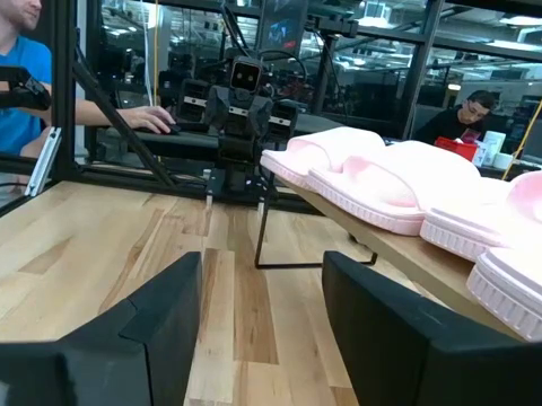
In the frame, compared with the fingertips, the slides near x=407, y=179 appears higher.
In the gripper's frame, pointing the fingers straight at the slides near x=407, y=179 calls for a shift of 12.9 centimetres right and 3.0 centimetres down.
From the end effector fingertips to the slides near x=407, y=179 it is 23.0 centimetres.
